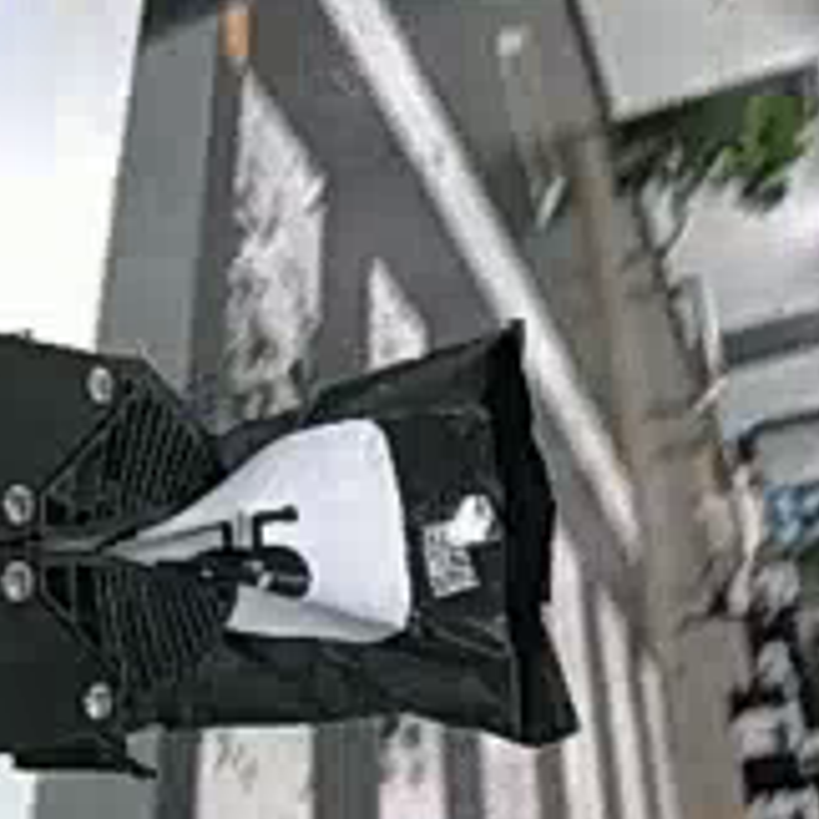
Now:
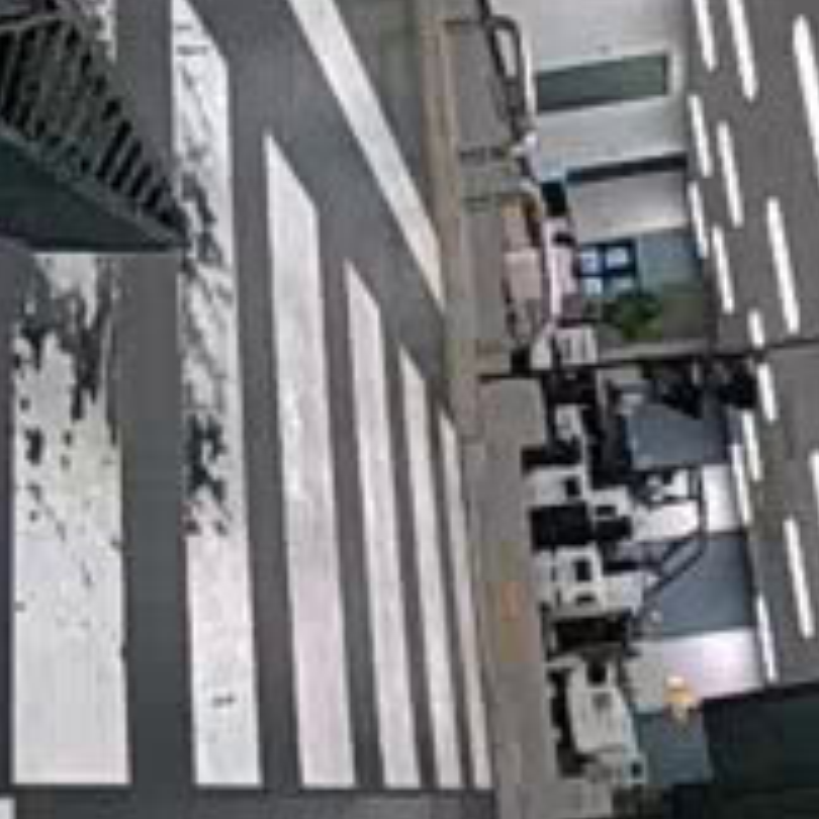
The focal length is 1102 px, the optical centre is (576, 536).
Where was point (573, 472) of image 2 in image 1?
[783, 716]
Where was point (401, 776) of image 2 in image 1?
out of view
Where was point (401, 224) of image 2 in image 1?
[595, 478]
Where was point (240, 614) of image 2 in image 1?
out of view
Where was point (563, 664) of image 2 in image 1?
out of view
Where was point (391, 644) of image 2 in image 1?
out of view
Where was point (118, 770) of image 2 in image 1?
out of view
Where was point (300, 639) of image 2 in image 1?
out of view
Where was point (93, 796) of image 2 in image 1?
out of view
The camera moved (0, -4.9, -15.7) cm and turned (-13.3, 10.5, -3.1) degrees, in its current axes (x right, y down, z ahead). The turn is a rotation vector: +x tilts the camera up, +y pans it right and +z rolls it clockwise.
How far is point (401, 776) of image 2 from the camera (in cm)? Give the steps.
In image 1: out of view, so can't triangulate
Depth ≈ 444.1 cm
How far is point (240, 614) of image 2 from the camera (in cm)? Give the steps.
In image 1: out of view, so can't triangulate
Depth ≈ 294.9 cm
